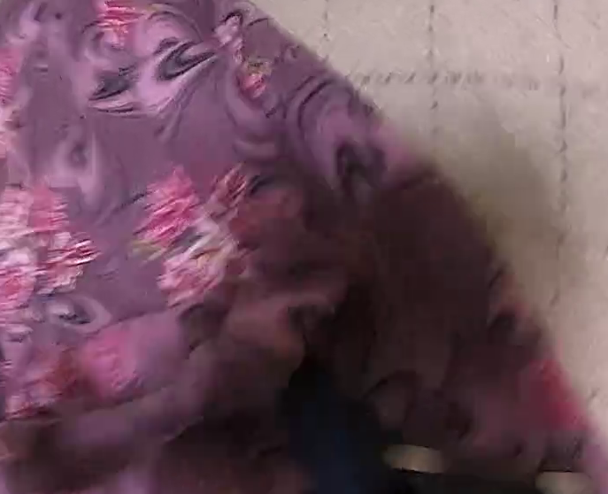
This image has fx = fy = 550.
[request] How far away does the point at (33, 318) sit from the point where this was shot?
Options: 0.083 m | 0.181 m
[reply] 0.181 m
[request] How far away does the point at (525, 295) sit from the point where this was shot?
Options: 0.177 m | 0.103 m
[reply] 0.103 m
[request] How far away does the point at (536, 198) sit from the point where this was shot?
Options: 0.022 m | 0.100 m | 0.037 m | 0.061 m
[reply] 0.100 m
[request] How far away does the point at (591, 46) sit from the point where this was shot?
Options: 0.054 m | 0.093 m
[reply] 0.093 m
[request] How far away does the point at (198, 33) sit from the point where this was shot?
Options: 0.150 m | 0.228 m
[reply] 0.150 m
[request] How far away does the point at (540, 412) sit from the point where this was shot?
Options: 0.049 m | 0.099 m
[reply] 0.099 m
